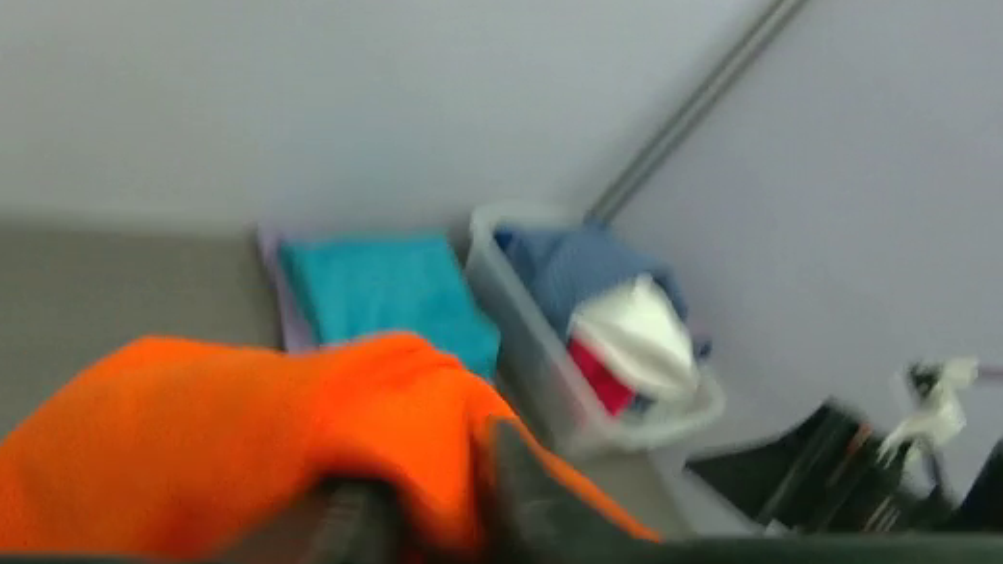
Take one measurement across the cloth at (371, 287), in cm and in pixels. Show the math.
True size ~ 23.2 cm
Edge pixels: (283, 268), (479, 311)
Apparent size = sqrt((479 - 283)**2 + (311 - 268)**2) = 201 px
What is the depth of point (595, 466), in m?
0.925
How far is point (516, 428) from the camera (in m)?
0.124
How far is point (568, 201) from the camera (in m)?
1.064
